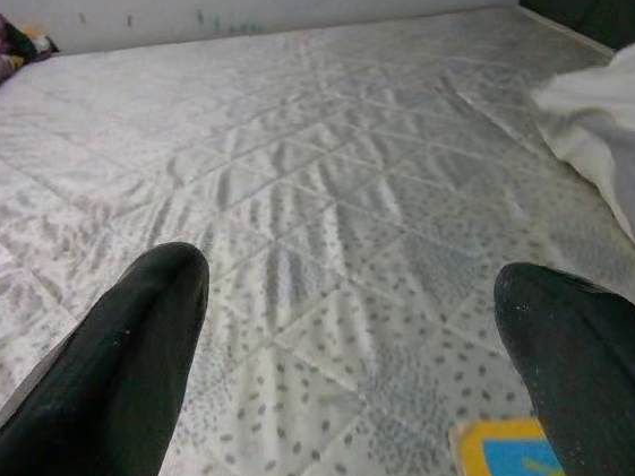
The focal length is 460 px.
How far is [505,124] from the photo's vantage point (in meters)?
0.667

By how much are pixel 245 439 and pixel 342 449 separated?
0.067 metres

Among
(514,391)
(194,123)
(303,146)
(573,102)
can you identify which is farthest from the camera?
(194,123)

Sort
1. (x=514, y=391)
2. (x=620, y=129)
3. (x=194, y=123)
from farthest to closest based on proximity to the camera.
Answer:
(x=194, y=123)
(x=620, y=129)
(x=514, y=391)

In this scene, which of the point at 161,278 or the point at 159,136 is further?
the point at 159,136

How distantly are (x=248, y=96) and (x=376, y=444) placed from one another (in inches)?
27.11

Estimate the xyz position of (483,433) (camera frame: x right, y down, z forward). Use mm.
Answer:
(107, 126, 292)

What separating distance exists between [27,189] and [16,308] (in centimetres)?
26.6

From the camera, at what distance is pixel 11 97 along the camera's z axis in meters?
0.984

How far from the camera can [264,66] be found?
98.1cm

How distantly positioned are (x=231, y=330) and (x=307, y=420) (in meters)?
0.109

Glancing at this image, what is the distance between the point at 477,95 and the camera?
2.501 ft

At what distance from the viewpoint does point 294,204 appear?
54.2cm

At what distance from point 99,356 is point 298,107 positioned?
756 millimetres

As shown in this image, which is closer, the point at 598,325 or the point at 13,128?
the point at 598,325

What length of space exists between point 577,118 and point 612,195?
3.83 inches

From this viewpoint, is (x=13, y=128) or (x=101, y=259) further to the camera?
(x=13, y=128)

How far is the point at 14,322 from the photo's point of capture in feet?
1.405

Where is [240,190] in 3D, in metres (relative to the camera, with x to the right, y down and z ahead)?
(-0.096, -0.059, 0.577)

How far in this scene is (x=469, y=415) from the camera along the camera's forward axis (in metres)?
0.310

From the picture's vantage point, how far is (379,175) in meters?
0.580

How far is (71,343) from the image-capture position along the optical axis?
66mm

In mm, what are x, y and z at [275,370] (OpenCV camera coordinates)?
(-33, 103, 355)
